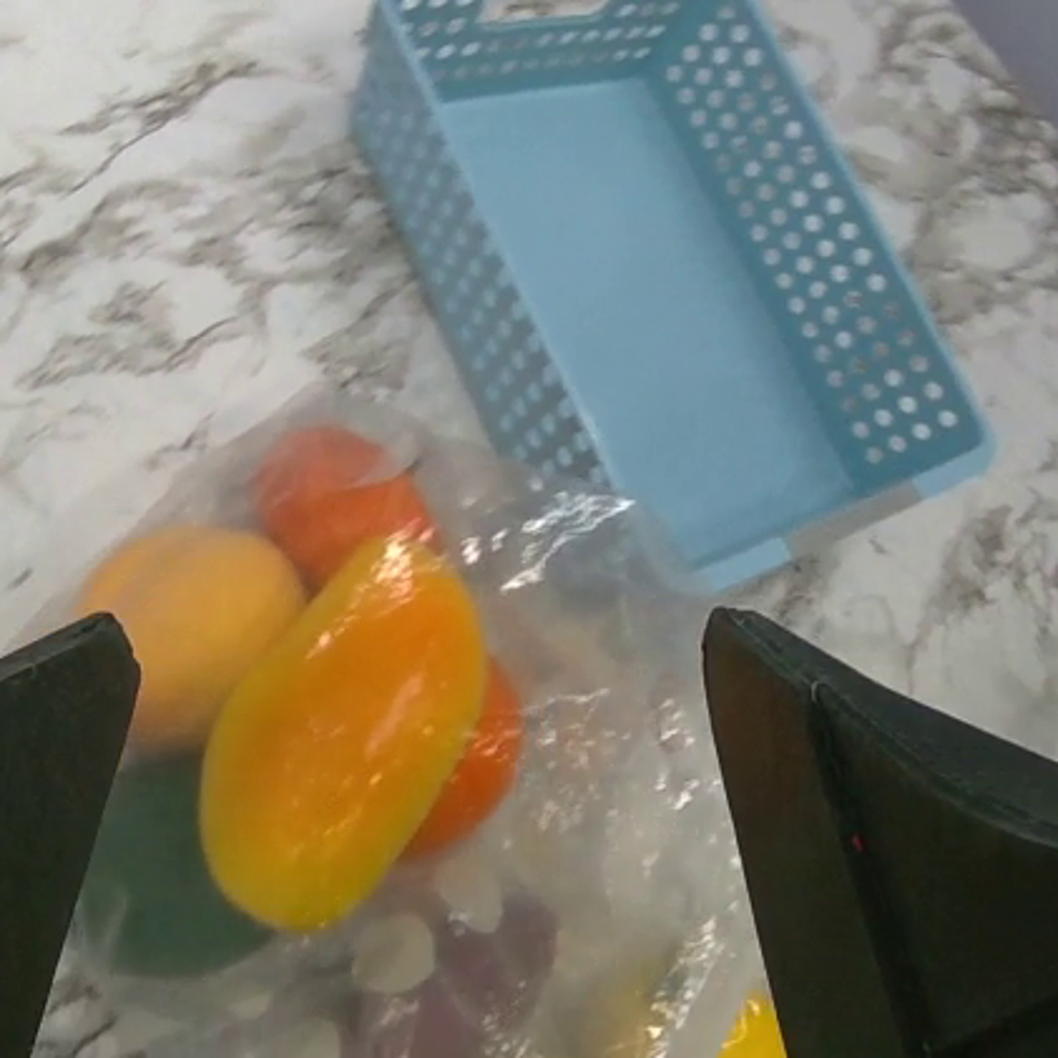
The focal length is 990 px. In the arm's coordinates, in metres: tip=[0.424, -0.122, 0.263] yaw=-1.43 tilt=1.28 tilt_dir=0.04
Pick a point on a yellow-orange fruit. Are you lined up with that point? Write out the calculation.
Yellow-orange fruit: pixel (340, 725)
Spot straight below the gripper: (262, 757)
Error right in the picture ≈ 0.020 m
Error up in the picture ≈ 0.009 m
Picture right, in the arm's axes = (cos(yaw), sin(yaw)) = (cos(-1.43), sin(-1.43)) = (0.140, -0.990)
Picture up, in the arm's axes = (-sin(yaw), cos(yaw)) = (0.990, 0.140)
Move = error right · picture right + error up · picture up = 0.020 · (0.140, -0.990) + 0.009 · (0.990, 0.140) = (0.012, -0.019) m
Goal = tip + move = (0.424, -0.122) + (0.012, -0.019) = (0.436, -0.141) m
Length of the move = √(0.012² + (-0.019)²) = 0.022 m
Lined up (within 0.02 m)? 0.022 ≥ 0.02, so no
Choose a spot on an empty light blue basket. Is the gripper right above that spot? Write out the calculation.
Empty light blue basket: pixel (654, 222)
Spot straight below the gripper: (262, 757)
Error right in the picture ≈ 0.205 m
Error up in the picture ≈ 0.306 m
Picture right, in the arm's axes = (cos(yaw), sin(yaw)) = (cos(-1.43), sin(-1.43)) = (0.140, -0.990)
Picture up, in the arm's axes = (-sin(yaw), cos(yaw)) = (0.990, 0.140)
Move = error right · picture right + error up · picture up = 0.205 · (0.140, -0.990) + 0.306 · (0.990, 0.140) = (0.332, -0.160) m
Goal = tip + move = (0.424, -0.122) + (0.332, -0.160) = (0.756, -0.282) m
Length of the move = √(0.332² + (-0.160)²) = 0.369 m
Lined up (within 0.02 m)? 0.369 ≥ 0.02, so no
